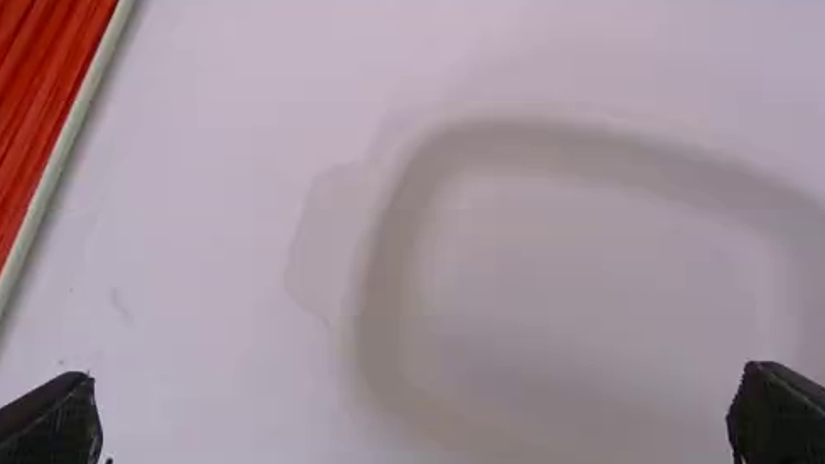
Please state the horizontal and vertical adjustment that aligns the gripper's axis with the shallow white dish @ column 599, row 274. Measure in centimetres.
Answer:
It's 7.6 cm right and 9.1 cm down.
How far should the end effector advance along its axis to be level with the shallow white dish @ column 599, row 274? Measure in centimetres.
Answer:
Something like 16.0 cm.
